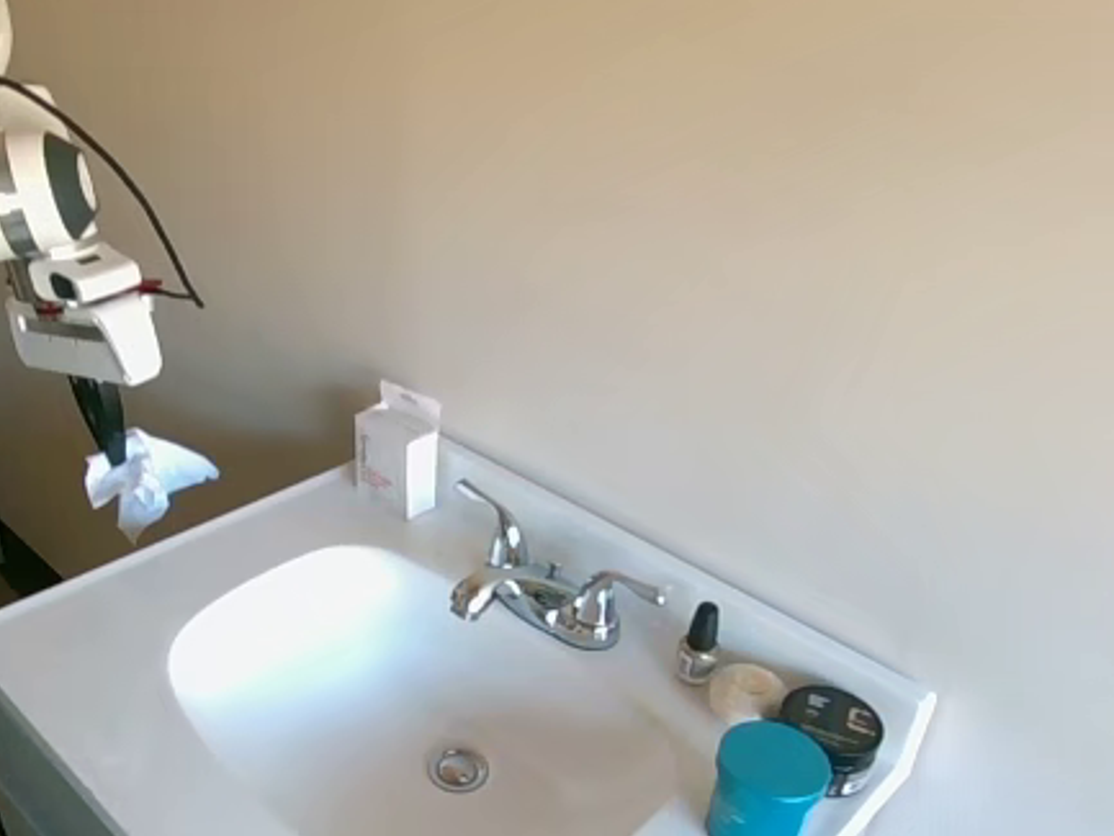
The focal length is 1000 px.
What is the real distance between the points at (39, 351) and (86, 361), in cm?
8.0
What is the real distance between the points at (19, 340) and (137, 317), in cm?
18.3
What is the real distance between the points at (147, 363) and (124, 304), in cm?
5.4
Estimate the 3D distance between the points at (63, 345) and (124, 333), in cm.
10.1
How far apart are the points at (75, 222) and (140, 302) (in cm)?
10.3
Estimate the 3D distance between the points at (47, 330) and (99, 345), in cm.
8.4
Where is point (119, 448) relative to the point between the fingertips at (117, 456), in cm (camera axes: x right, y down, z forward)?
0.5, -0.7, -0.9
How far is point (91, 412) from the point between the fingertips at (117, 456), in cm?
5.3
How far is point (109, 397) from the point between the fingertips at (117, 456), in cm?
6.8
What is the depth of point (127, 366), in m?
0.884
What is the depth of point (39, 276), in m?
0.874
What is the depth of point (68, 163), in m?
0.781
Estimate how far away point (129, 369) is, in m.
0.886
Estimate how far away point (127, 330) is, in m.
0.878
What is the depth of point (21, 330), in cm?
98.0
